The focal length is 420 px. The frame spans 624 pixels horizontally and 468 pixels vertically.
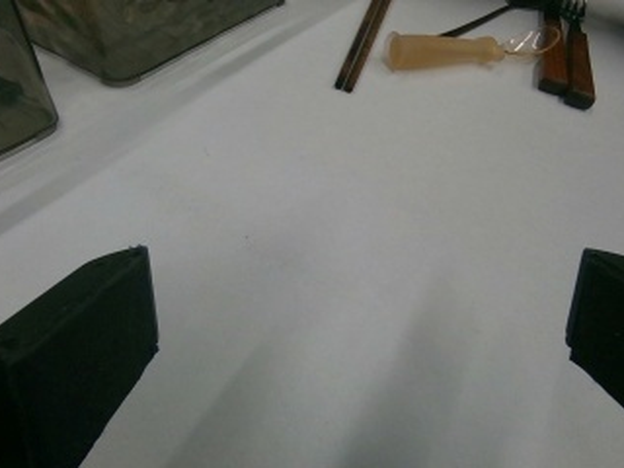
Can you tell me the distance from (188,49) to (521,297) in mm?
206

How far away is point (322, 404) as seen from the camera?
127 millimetres

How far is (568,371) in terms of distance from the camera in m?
0.143

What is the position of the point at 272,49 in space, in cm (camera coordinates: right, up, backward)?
(-2.3, 10.8, -24.7)

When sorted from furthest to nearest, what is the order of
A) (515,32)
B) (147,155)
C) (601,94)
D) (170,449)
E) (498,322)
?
(515,32) → (601,94) → (147,155) → (498,322) → (170,449)

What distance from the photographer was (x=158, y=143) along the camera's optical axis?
187 millimetres

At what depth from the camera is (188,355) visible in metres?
0.131

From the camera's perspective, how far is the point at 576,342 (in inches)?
3.29

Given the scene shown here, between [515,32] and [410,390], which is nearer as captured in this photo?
[410,390]

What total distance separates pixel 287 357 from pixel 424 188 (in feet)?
0.334

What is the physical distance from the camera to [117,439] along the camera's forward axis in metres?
0.114

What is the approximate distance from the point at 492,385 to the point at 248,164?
128 mm

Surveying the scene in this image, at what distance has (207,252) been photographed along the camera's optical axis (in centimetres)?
15.5

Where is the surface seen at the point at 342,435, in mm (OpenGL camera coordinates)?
(9, -58, -122)

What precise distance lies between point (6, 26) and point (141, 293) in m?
0.132

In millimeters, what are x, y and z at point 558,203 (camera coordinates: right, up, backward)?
(117, 14, -197)

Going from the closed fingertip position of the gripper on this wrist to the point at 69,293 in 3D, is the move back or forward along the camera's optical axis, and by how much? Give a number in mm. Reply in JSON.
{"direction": "back", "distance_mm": 47}

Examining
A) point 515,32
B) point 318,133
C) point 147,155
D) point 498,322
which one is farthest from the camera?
point 515,32

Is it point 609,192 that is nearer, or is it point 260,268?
point 260,268

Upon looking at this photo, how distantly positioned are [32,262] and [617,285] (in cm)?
16.4

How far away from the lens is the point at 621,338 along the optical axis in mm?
74

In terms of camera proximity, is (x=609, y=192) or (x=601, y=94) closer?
(x=609, y=192)

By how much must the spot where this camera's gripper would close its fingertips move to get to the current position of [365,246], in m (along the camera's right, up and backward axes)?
(0.008, 0.003, -0.053)

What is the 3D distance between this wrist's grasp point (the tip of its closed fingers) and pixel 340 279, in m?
0.043

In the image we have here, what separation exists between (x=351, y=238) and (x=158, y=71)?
13.8cm

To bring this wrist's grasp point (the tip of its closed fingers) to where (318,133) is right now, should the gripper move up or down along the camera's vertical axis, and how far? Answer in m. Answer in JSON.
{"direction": "up", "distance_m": 0.056}

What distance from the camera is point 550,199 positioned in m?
0.198
